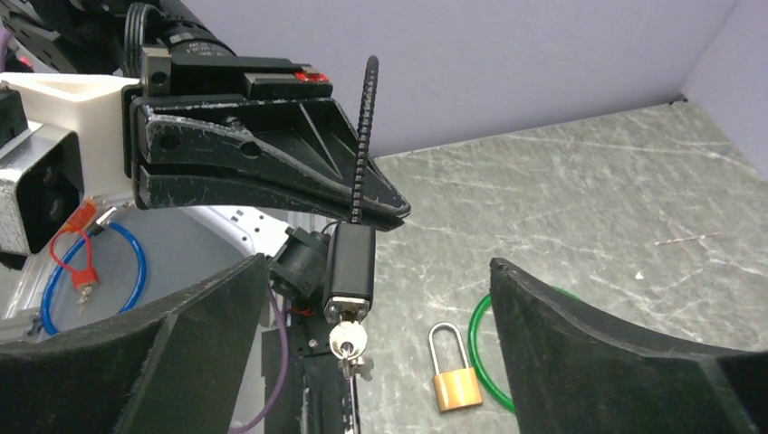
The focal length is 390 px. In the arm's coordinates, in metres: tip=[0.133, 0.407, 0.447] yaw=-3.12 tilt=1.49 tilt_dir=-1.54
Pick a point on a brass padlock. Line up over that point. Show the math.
Brass padlock: at (456, 388)
Where the gripper would land: (377, 267)
Error right in the image ~ 0.037 m
Error up in the image ~ 0.039 m (as if seen from straight overhead; perspective puts the point's pixel below the landing spot)
Image right, in the arm's axes = (cos(yaw), sin(yaw)) = (cos(-3.12), sin(-3.12)) = (-1.000, -0.022)
Image up, in the arm's axes = (-sin(yaw), cos(yaw)) = (0.022, -1.000)
Move = error right * image right + error up * image up = 0.037 * (-1.000, -0.022) + 0.039 * (0.022, -1.000) = (-0.036, -0.040) m
Goal = tip + move = (0.133, 0.407) + (-0.036, -0.040) = (0.097, 0.367) m
Length of the move = sqrt((-0.036)**2 + (-0.040)**2) = 0.054 m
Lined up to begin with (within 0.02 m)? 0.054 >= 0.02, so no
